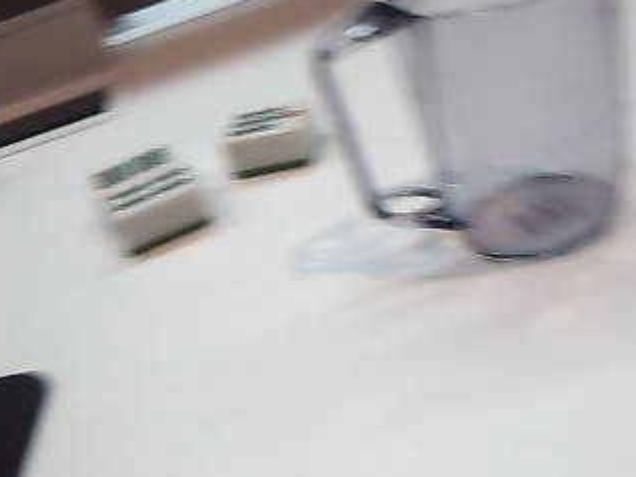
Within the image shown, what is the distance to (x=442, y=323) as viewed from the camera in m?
0.326

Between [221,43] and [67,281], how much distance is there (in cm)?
28.0

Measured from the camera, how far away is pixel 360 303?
351mm

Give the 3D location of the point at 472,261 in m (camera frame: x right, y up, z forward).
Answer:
(0.060, -0.009, 0.351)

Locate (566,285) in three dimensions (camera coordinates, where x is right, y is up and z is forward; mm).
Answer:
(88, -17, 321)

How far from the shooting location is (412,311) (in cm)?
33.7

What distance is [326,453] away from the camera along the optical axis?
11.33 inches

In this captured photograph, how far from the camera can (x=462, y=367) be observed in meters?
0.301

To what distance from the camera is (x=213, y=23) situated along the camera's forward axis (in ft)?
2.339

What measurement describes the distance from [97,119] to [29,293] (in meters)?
0.202

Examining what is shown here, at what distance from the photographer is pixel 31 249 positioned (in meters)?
0.484

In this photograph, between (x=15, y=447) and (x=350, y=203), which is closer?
(x=15, y=447)

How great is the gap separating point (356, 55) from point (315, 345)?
276 millimetres

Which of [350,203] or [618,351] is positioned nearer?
[618,351]

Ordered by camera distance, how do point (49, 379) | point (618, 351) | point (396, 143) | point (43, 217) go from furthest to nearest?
1. point (43, 217)
2. point (396, 143)
3. point (49, 379)
4. point (618, 351)

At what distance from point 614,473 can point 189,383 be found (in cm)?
16.3

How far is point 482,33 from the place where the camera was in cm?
28.3

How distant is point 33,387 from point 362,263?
14.3 centimetres

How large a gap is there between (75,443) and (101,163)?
0.833 feet

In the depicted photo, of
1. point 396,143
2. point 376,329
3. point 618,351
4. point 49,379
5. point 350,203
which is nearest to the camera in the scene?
point 618,351

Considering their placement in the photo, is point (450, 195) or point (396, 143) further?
point (396, 143)

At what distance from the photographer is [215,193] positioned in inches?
18.59

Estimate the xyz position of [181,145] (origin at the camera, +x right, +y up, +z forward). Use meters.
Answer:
(-0.079, 0.054, 0.537)
